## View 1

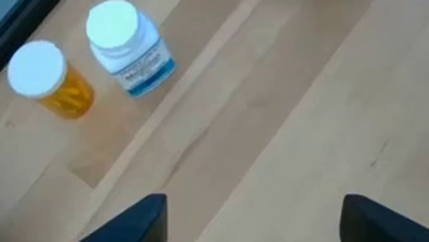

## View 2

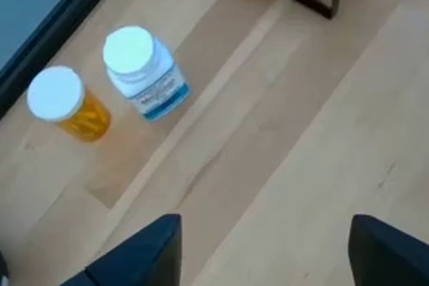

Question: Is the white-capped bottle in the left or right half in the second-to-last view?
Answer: left

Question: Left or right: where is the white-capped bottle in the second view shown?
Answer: left

